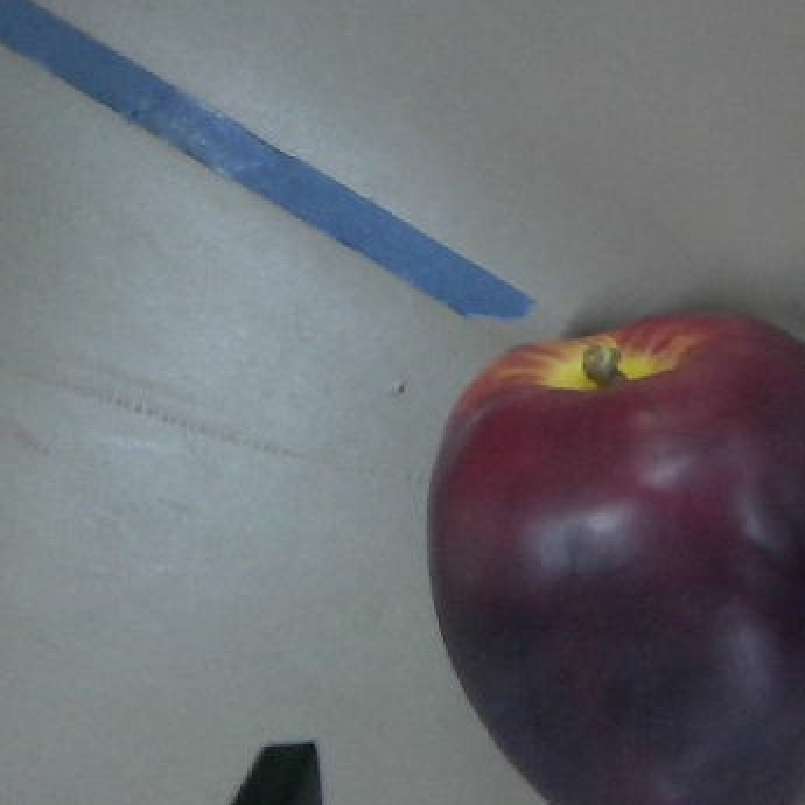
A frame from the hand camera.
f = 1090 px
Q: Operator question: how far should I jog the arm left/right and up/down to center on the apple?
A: 0.3cm right; 3.0cm up.
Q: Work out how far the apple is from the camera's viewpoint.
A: 15.3cm.
